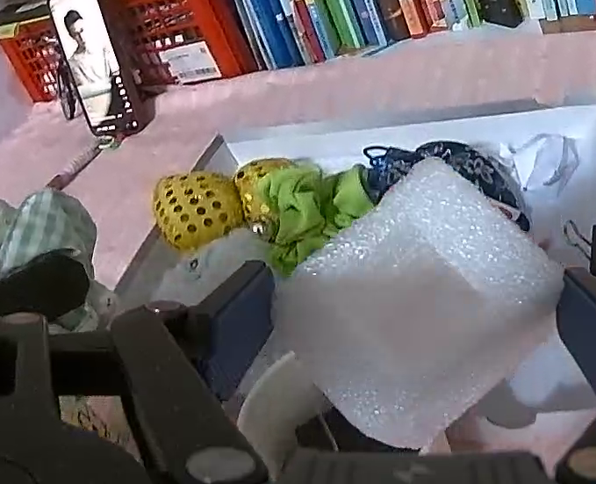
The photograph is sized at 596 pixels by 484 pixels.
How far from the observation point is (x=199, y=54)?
2.104ft

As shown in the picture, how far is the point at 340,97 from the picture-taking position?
547 mm

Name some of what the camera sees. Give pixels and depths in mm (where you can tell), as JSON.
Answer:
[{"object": "yellow sequin scrunchie", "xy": [197, 205], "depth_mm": 409}, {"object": "tray", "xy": [589, 131], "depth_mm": 378}, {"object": "white bowl", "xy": [276, 408], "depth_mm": 243}, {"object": "dark blue patterned cloth", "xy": [466, 162]}, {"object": "green scrunchie", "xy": [306, 214], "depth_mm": 349}]

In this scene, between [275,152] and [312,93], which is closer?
[275,152]

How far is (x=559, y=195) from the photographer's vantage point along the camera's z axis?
0.365m

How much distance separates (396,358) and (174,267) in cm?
32.1

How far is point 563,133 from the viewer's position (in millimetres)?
389

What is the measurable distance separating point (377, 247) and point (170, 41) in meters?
0.566

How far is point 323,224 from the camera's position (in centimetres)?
36.0

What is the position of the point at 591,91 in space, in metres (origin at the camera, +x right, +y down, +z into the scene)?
(0.206, -0.102, 0.419)

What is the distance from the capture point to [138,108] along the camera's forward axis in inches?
25.51

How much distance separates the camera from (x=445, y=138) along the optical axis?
428 millimetres

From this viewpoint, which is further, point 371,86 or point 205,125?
point 205,125

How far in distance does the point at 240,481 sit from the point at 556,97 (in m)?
0.435

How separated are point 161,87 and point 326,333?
603 millimetres

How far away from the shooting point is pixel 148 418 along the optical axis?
71mm

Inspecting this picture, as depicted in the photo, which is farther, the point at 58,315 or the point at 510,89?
the point at 510,89

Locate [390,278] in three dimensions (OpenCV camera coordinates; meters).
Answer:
(0.019, 0.008, 0.134)
